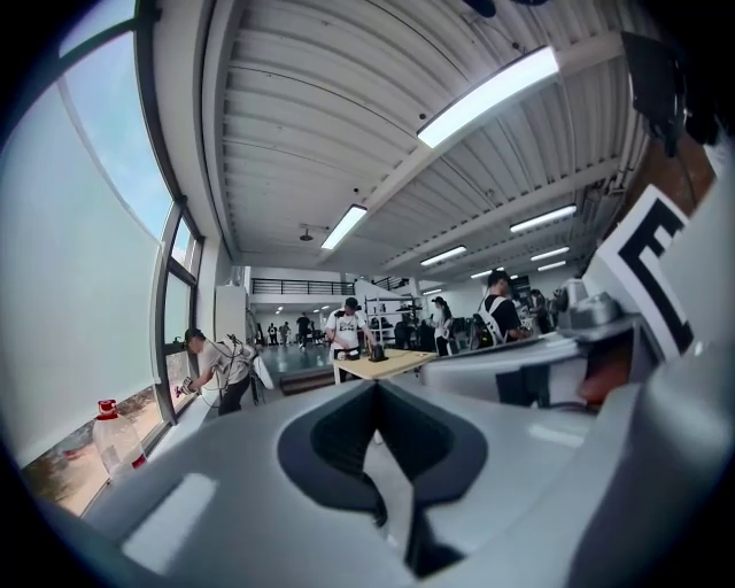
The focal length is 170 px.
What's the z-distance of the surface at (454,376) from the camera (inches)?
3.9
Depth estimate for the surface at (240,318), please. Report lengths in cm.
204.6
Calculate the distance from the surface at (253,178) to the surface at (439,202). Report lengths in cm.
248.8
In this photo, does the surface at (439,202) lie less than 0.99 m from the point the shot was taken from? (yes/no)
no
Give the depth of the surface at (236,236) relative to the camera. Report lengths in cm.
249.2
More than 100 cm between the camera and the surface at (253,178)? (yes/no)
yes
